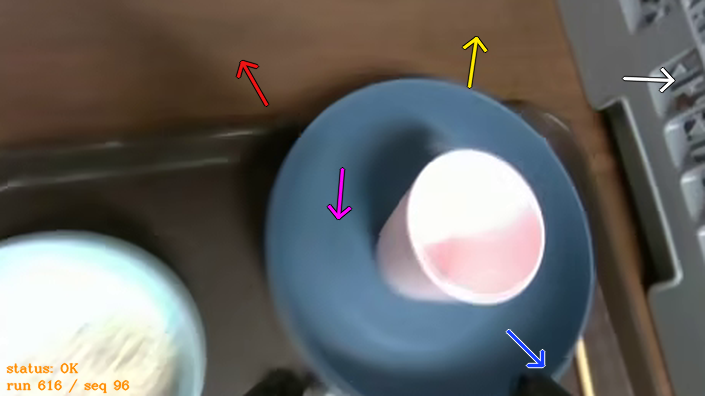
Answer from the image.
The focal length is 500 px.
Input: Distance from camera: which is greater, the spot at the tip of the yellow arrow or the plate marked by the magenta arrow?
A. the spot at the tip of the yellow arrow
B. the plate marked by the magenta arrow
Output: A. the spot at the tip of the yellow arrow
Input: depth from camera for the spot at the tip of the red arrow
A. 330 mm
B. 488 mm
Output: A. 330 mm
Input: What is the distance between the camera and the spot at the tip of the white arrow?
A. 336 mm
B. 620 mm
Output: A. 336 mm
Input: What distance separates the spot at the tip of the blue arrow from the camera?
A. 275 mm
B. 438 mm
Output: A. 275 mm
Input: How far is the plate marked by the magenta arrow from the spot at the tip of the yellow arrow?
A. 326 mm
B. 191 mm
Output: B. 191 mm
